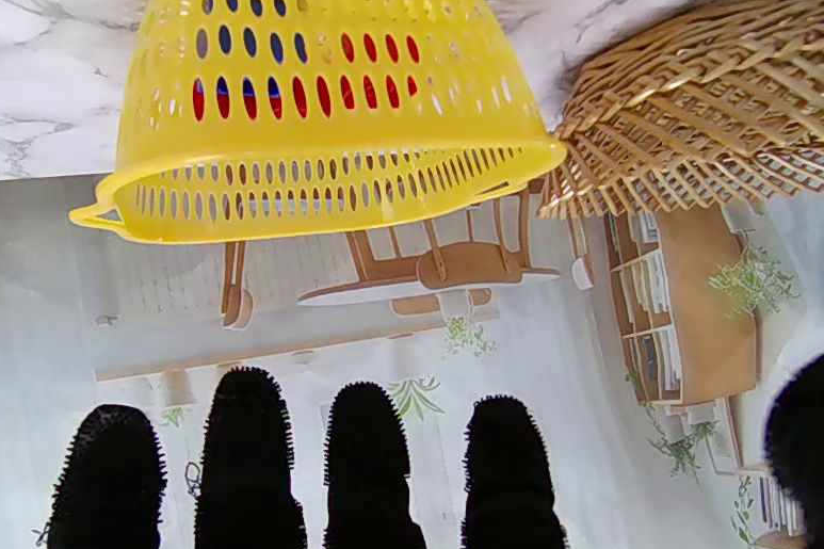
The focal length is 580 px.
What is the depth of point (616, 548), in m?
0.85
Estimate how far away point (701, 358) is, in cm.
100.9
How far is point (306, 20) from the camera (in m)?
0.17
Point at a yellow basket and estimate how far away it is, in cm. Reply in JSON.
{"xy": [334, 111], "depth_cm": 16.3}
